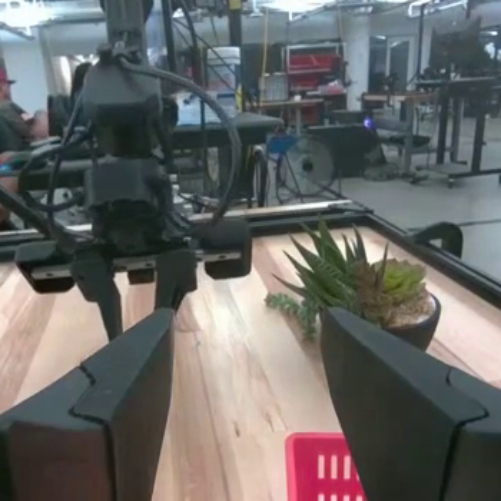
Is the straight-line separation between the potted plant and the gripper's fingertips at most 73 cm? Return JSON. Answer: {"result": true}
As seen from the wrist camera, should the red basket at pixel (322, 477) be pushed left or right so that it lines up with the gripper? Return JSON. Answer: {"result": "left"}
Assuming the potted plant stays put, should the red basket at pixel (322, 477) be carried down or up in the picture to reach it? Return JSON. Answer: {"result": "up"}
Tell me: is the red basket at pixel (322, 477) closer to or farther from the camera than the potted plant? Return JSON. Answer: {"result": "closer"}
